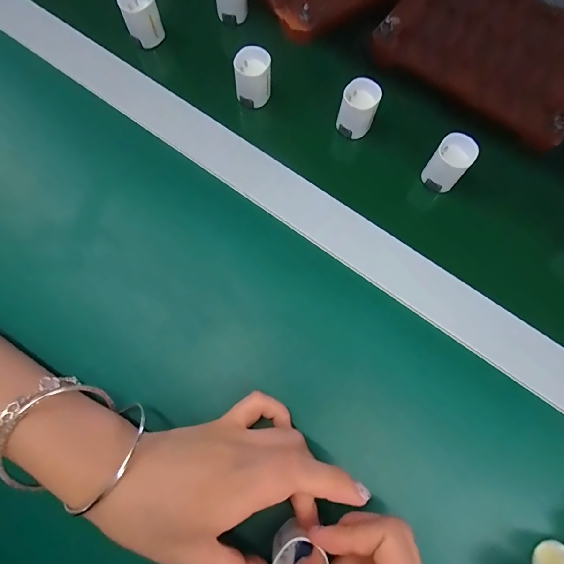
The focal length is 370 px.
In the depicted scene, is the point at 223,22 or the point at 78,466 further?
the point at 223,22

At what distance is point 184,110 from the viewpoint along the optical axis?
32.1cm

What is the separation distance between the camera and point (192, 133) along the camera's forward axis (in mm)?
315

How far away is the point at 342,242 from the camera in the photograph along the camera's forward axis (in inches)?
11.71

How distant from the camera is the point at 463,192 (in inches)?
13.37

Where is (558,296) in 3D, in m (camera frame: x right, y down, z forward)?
(0.249, 0.013, 0.333)

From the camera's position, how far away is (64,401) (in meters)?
0.21

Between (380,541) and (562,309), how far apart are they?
0.909 ft

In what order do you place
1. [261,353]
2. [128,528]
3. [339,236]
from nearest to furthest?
[128,528] → [339,236] → [261,353]

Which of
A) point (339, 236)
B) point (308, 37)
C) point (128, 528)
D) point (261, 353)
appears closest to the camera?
point (128, 528)

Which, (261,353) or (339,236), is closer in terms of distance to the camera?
(339,236)

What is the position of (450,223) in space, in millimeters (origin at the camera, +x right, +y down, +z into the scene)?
(158, -55, 348)

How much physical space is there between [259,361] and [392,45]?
1.136 ft

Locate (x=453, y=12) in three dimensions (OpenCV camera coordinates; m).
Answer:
(0.161, -0.254, 0.348)

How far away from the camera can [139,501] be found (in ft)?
0.61

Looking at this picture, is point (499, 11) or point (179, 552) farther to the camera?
point (499, 11)

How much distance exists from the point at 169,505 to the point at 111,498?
32 millimetres

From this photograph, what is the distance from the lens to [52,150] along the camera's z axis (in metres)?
0.30

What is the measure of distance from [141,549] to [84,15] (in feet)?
2.04

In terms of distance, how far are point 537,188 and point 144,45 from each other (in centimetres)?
38.2

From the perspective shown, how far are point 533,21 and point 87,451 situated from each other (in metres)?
0.50

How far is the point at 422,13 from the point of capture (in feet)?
1.14

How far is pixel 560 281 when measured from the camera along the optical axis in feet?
1.08
